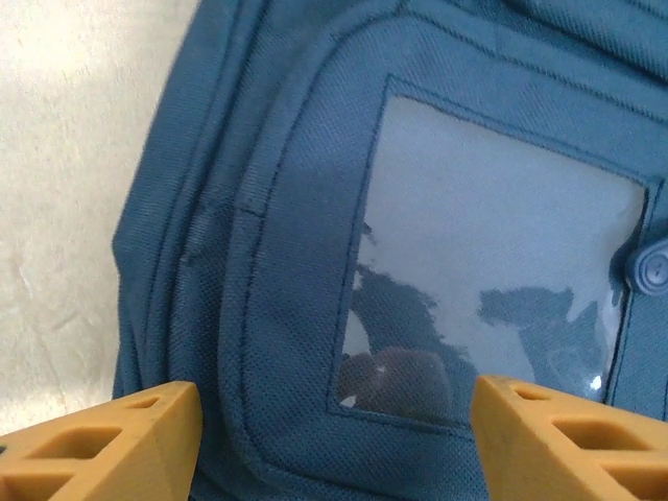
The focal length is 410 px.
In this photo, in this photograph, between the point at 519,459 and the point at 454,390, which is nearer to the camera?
the point at 519,459

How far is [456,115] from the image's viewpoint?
124mm

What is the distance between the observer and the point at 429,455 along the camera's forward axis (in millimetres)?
110

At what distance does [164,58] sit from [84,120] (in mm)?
36

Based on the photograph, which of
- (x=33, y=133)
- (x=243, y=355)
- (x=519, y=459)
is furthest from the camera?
(x=33, y=133)

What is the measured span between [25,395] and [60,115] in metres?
0.089

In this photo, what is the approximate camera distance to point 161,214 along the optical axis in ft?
0.319

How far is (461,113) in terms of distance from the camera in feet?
0.406

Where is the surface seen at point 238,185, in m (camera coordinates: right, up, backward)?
(-0.022, 0.015, -0.100)

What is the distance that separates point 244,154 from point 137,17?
0.089 m

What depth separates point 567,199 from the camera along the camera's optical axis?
0.451ft

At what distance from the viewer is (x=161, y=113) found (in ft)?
0.336

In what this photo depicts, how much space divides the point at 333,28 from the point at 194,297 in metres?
0.079

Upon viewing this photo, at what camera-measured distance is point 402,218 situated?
0.397 feet

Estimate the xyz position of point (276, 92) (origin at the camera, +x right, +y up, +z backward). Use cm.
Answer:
(-1.4, 4.0, -10.5)

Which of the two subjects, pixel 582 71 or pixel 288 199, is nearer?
pixel 288 199

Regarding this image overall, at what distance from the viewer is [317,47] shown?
0.348 feet
